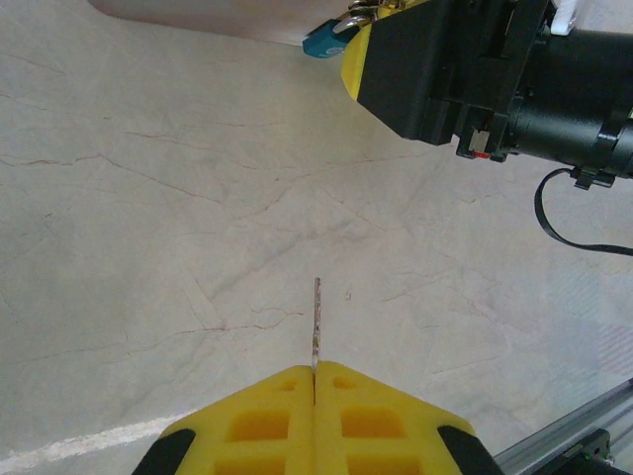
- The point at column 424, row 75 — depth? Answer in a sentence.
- In camera coordinates, the point at column 424, row 75 has a depth of 0.17 m.
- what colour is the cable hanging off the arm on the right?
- Black.
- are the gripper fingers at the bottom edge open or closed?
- Closed, or very nearly.
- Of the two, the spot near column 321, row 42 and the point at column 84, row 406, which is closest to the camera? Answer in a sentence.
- Measured from the camera, the closer of the spot near column 321, row 42 and the point at column 84, row 406 is the point at column 84, row 406.
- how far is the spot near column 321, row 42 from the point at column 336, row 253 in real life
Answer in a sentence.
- Going straight from the point at column 336, row 253 to the spot near column 321, row 42 covers 0.12 m.
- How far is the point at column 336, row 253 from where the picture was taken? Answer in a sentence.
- In this image, the depth of the point at column 336, row 253 is roughly 0.25 m.
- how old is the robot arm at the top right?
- Can't tell from the photo.
